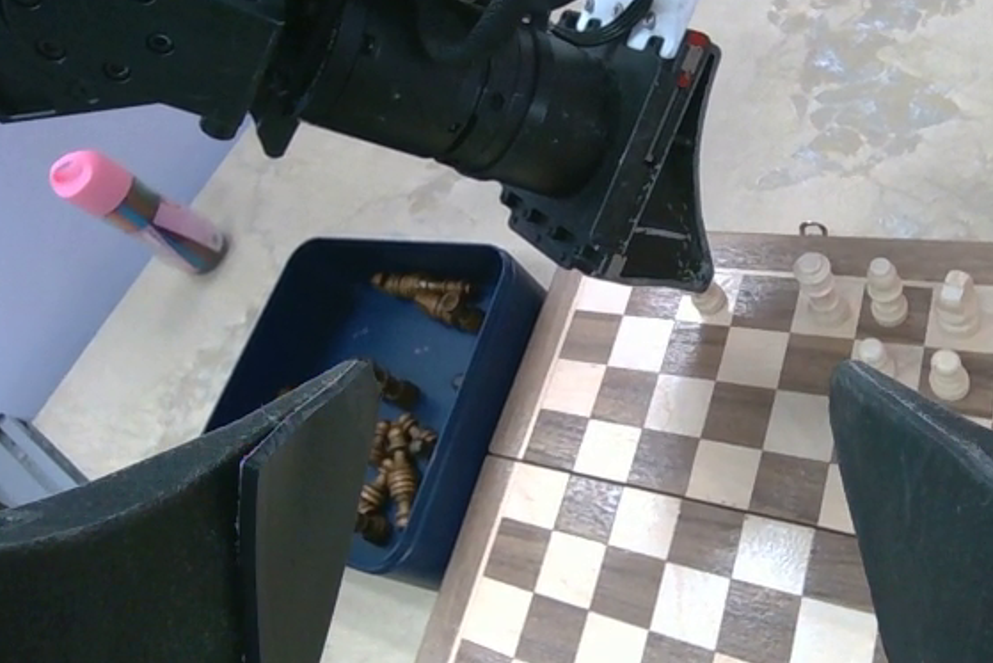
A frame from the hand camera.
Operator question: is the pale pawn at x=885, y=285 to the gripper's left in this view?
No.
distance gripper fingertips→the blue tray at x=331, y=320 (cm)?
roughly 43.3 cm
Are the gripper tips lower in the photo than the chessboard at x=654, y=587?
No.
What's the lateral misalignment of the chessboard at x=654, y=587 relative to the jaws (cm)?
2.2 cm to the right to line up with the chessboard at x=654, y=587.
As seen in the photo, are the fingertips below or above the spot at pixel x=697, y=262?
The fingertips appear below the spot at pixel x=697, y=262 in the photo.
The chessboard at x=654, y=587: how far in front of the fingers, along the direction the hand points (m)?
Roughly 0.031 m.
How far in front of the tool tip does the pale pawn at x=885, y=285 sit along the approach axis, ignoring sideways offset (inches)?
5.0 in ahead.
